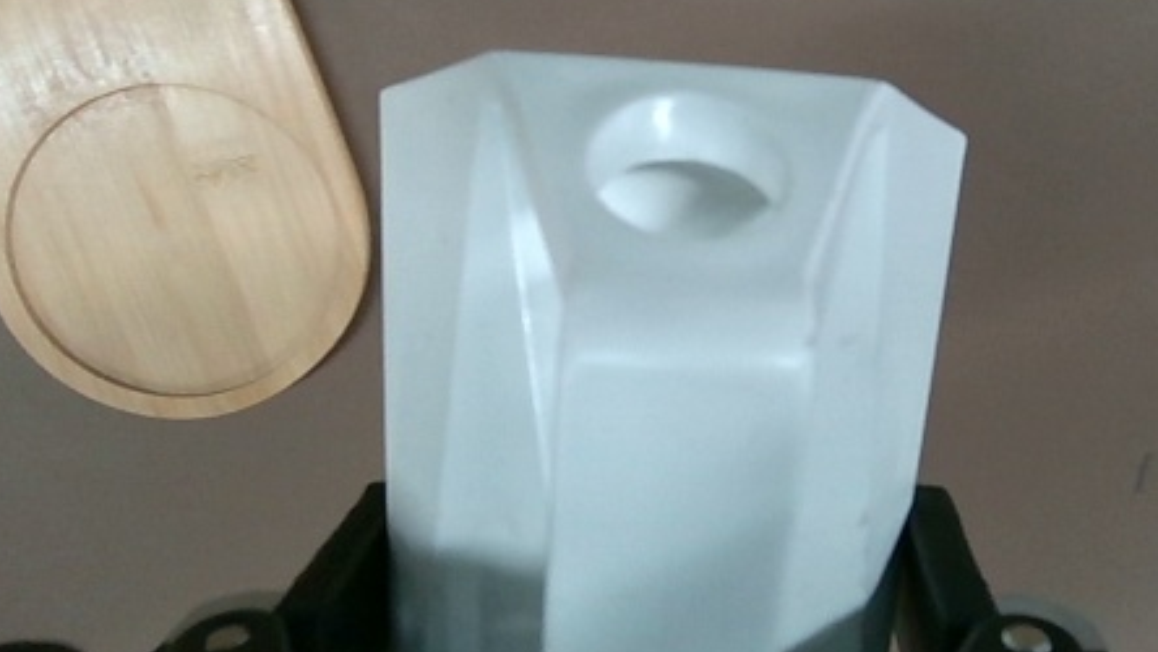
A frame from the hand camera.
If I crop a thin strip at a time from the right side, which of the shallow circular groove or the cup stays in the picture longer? The shallow circular groove.
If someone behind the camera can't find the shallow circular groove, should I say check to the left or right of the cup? Left.
